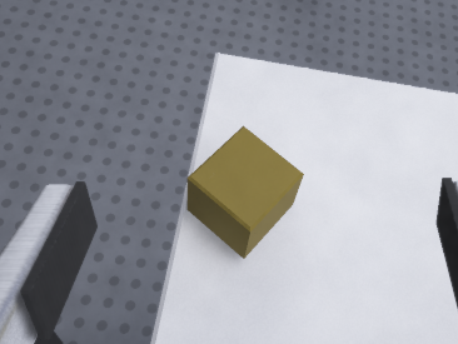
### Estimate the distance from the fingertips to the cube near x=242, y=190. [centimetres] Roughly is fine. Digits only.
12

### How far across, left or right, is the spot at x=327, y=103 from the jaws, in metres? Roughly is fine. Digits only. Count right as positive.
0.02

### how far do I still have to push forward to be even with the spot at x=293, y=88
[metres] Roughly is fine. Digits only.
0.18

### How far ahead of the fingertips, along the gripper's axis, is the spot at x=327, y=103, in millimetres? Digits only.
172

